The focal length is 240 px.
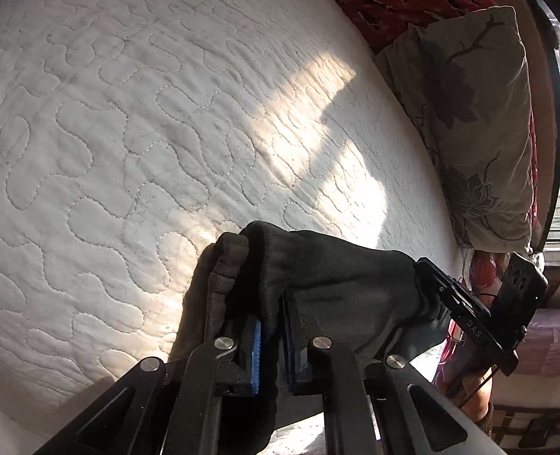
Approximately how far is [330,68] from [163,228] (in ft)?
0.661

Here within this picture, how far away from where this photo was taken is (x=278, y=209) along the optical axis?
0.459ft

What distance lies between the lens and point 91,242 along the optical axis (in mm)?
72

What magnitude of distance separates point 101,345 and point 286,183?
0.442 ft

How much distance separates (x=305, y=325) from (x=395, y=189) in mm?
226

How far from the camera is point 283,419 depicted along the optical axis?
0.126m

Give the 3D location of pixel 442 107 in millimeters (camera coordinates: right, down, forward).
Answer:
(276, -203, 300)

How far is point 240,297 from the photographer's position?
0.357 ft

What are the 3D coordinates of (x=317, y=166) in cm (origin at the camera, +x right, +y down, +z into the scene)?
(2.6, -4.3, 16.4)

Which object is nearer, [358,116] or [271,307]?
[271,307]

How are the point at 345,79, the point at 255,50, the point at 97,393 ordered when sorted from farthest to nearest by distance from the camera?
the point at 345,79 → the point at 255,50 → the point at 97,393

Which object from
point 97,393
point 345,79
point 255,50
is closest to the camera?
point 97,393

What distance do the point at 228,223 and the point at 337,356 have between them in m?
0.080

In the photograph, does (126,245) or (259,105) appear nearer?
(126,245)

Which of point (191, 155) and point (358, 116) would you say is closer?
point (191, 155)

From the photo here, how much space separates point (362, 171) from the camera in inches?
8.01

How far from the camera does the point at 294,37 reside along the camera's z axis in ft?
0.526

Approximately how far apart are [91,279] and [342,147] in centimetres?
19.0

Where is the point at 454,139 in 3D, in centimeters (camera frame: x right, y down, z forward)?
(32.3, -16.4, 33.4)

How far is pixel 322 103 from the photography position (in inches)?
6.78

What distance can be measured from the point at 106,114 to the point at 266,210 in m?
0.097

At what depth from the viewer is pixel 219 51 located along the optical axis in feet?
0.364

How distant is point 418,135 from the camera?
14.23 inches
